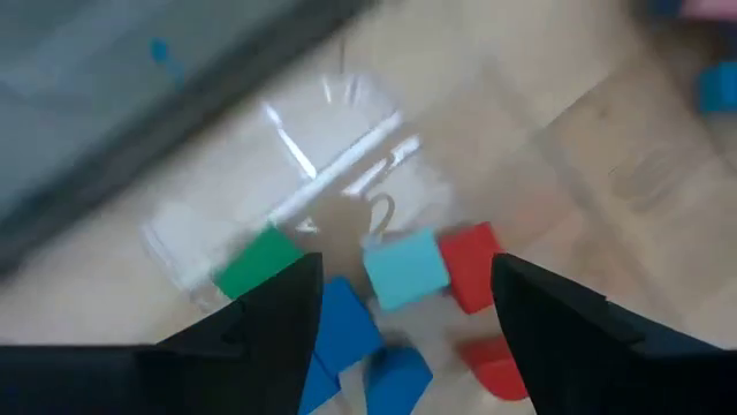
* **farther item, the cyan block at (x=405, y=271) vs the surface at (x=602, y=155):** The surface at (x=602, y=155)
* **estimated depth of the surface at (x=250, y=331):** 64 millimeters
* **depth reading for the surface at (x=428, y=179):** 210 millimeters
* **the cyan block at (x=405, y=271) to the surface at (x=281, y=390) dist:** 116 millimeters
* **the surface at (x=57, y=61) camera depth:** 187 millimeters
* **distance the surface at (x=428, y=179) to the surface at (x=250, y=331):** 160 millimeters
* **the surface at (x=57, y=61) to the surface at (x=422, y=270) dist:** 212 millimeters
* **farther object (the surface at (x=281, y=390) | the surface at (x=422, y=270)):** The surface at (x=422, y=270)
